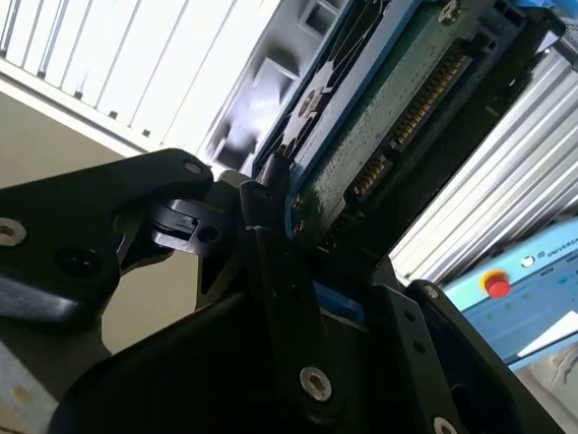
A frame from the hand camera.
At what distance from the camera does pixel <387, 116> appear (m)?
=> 0.10
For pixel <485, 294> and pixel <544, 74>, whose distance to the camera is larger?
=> pixel <485, 294>
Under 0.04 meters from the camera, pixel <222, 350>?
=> No
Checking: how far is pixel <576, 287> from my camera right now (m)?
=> 0.54
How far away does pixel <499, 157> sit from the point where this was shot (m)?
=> 0.48
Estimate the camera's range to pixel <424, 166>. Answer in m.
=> 0.10
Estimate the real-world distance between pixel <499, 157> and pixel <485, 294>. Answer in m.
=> 0.19
